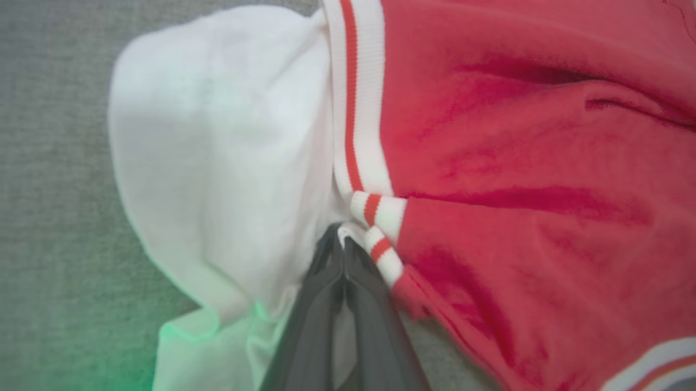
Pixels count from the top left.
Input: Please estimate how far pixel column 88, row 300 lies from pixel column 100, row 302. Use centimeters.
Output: Estimated: 0.3 centimeters.
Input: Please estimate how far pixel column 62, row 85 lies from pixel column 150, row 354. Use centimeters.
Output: Estimated: 8.5 centimeters.
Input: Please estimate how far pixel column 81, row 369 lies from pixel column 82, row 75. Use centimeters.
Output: Estimated: 8.5 centimeters.
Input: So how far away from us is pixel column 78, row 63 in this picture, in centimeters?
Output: It's about 8.0 centimeters away.
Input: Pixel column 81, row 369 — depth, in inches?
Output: I'd estimate 2.5 inches.
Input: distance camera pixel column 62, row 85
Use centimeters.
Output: 7.8 centimeters, roughly.
